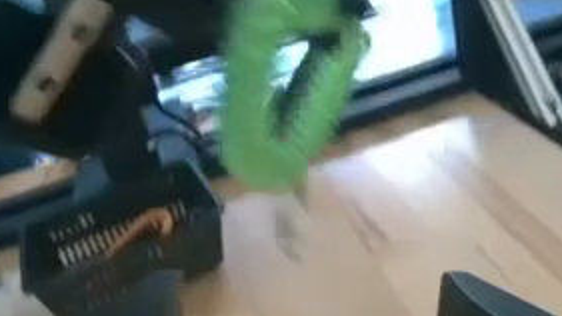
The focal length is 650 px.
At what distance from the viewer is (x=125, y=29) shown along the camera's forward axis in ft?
0.683

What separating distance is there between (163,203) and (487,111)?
318mm

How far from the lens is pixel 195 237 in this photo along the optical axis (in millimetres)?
476

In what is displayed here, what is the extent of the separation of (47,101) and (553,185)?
0.412 metres

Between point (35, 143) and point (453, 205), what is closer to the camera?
point (35, 143)

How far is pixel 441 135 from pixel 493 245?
176 mm

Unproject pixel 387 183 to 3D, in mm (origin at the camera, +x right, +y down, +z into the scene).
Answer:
(90, 22, 557)

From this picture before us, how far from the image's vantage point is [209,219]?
0.474m

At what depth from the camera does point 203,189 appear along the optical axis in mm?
524

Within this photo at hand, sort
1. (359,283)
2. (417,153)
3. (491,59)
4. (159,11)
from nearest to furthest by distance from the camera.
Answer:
1. (159,11)
2. (359,283)
3. (417,153)
4. (491,59)

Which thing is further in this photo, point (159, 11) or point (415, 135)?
point (415, 135)

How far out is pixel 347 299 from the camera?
1.440 feet

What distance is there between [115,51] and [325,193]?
37.3 centimetres

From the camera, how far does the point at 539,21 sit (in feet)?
2.321

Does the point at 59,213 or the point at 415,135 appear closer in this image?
the point at 59,213

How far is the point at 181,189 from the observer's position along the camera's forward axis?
57.1 centimetres

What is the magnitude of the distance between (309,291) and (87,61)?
291mm

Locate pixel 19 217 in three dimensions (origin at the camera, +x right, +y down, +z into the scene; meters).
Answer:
(-0.264, 0.060, 0.637)

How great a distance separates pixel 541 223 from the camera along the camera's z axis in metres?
0.464

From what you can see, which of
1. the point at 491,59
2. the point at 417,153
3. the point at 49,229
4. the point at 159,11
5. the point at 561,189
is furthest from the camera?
the point at 491,59

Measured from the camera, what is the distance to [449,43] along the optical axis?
27.62 inches

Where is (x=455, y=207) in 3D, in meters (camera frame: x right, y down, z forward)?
(0.133, 0.038, 0.505)

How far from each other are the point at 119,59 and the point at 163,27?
0.112 ft
